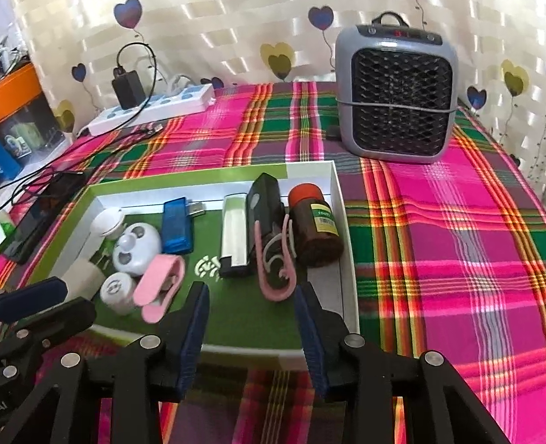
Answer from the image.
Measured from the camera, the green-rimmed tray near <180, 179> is 22.4 centimetres away.
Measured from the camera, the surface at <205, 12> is 35.4 centimetres away.
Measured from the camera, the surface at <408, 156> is 23.6 centimetres away.
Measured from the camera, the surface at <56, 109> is 39.1 centimetres away.
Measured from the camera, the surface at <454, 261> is 16.7 centimetres away.
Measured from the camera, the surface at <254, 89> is 44.3 centimetres away.
